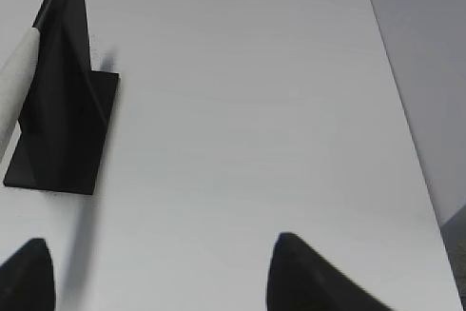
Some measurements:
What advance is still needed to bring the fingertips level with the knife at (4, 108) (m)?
Estimated 0.173 m.
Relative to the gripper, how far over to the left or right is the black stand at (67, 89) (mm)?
About 78 mm to the left, I think.
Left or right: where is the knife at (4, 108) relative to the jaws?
left
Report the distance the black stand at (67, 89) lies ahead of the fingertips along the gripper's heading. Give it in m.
Close to 0.300 m.
